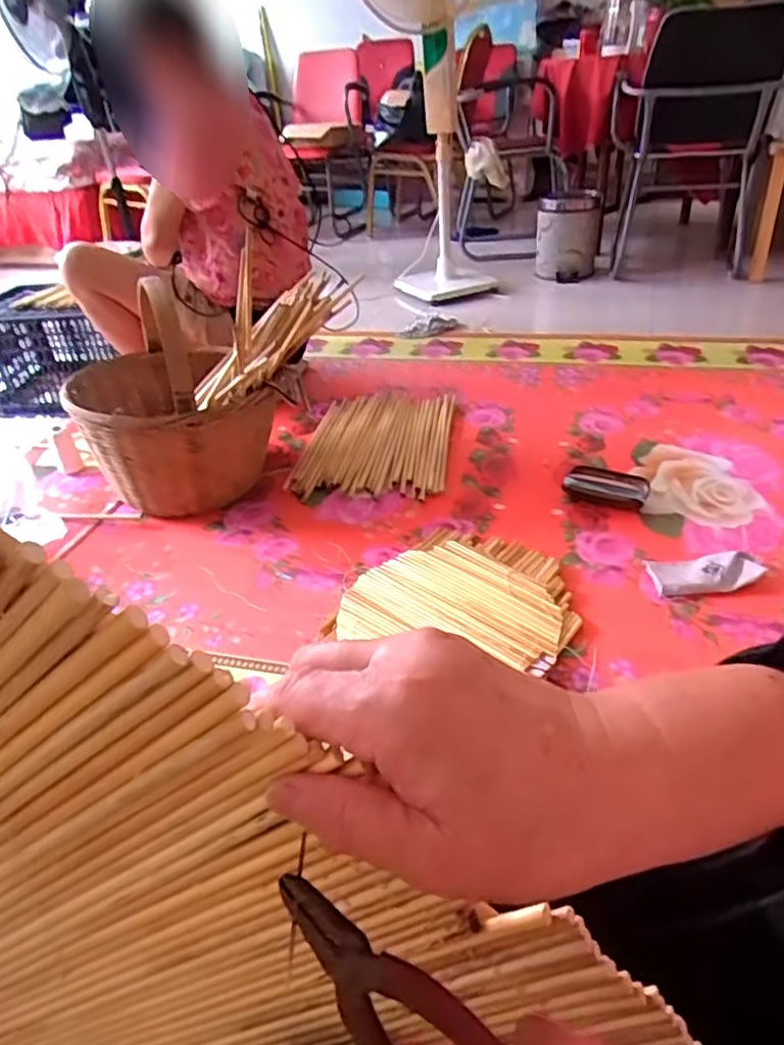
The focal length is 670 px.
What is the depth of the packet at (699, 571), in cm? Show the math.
Edge pixels: (652, 582), (765, 567)
Real size ~ 19.2 cm
Size in the image = sqrt((765 - 652)**2 + (582 - 567)**2) = 114 px
Depth = focal length * real size / size in the image = 670 * 19.2 / 114 = 112.8 cm
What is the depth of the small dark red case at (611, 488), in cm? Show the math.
Edge pixels: (563, 478), (649, 496)
Real size ~ 17.4 cm
Size in the image = sqrt((649 - 563)**2 + (496 - 478)**2) = 88 px
Depth = focal length * real size / size in the image = 670 * 17.4 / 88 = 132.5 cm
